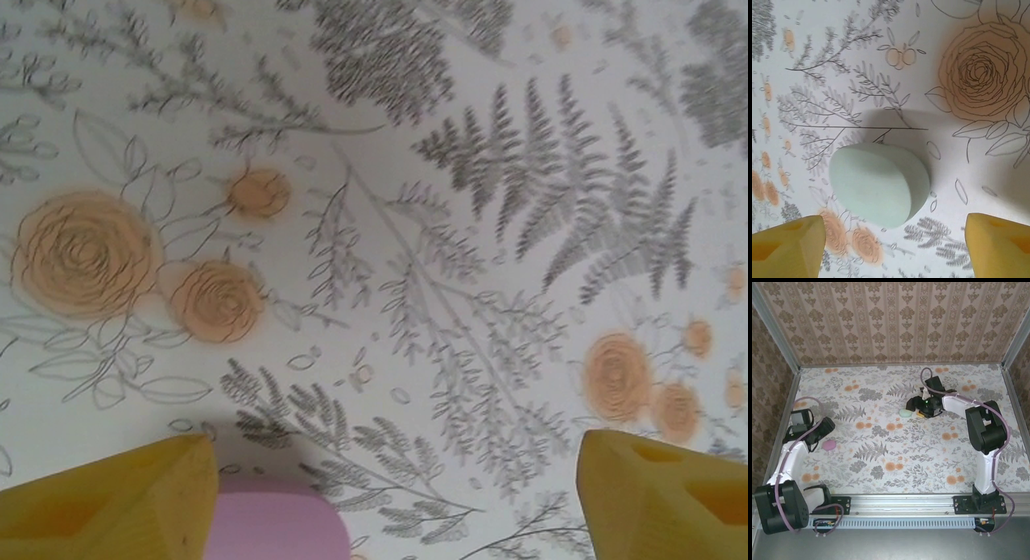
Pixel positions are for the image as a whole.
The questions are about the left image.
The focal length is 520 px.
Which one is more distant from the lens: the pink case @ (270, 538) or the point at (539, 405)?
the point at (539, 405)
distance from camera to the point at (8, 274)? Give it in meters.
0.150 m
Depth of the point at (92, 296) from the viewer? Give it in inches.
6.2 in
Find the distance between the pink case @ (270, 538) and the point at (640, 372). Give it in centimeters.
17.9 cm
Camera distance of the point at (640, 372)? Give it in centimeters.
23.5 cm
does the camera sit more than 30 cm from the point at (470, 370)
no
